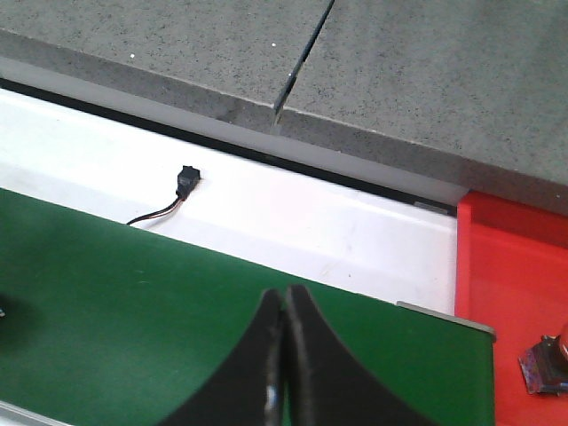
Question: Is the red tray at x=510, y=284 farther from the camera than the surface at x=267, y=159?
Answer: no

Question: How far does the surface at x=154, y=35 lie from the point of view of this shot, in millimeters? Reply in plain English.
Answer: Looking through the camera, the surface at x=154, y=35 is about 511mm away.

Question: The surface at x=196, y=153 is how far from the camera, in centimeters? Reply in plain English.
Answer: From the viewpoint of this photo, the surface at x=196, y=153 is 52.8cm away.

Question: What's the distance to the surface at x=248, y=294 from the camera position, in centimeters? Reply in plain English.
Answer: The estimated depth of the surface at x=248, y=294 from the camera is 33.8cm.

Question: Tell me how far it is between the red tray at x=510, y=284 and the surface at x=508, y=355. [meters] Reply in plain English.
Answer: Measured in 3D, the distance from the red tray at x=510, y=284 to the surface at x=508, y=355 is 0.079m.

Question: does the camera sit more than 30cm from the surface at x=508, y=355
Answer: yes

